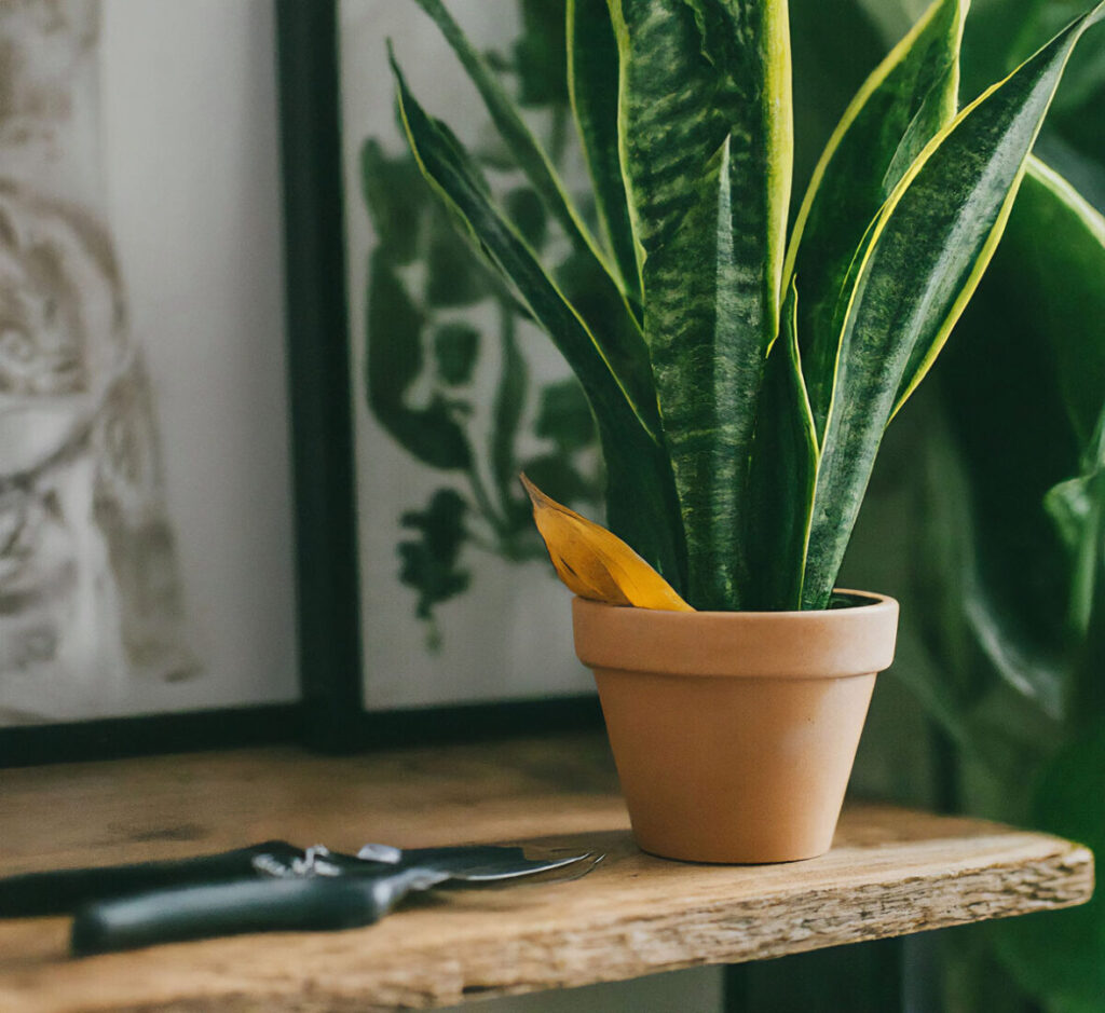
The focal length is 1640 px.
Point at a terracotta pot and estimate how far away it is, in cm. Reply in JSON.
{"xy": [736, 722], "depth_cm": 63.3}
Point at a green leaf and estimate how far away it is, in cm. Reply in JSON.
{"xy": [573, 339], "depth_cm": 68.3}
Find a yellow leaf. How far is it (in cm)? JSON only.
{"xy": [597, 559], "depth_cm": 65.7}
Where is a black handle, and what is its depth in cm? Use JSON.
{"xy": [243, 909], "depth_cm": 57.4}
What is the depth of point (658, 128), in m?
0.64
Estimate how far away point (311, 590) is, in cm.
86.1
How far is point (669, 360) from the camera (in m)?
0.64
